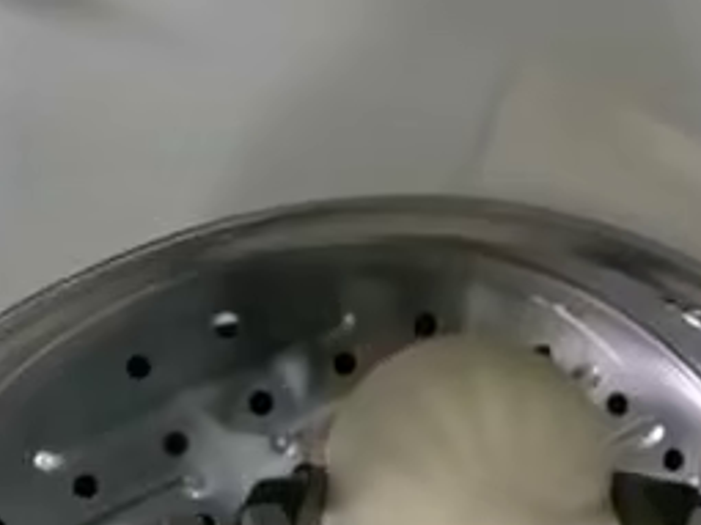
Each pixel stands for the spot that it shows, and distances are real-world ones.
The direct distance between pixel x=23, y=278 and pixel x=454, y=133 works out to twenty centimetres.
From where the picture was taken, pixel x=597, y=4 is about forty-three centimetres away.
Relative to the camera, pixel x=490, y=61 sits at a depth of forty-two centimetres.
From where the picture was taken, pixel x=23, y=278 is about thirty-eight centimetres away.
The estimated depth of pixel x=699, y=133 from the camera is forty-three centimetres.
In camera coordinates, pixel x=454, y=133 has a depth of forty-one centimetres.
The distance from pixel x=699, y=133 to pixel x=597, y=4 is eight centimetres.
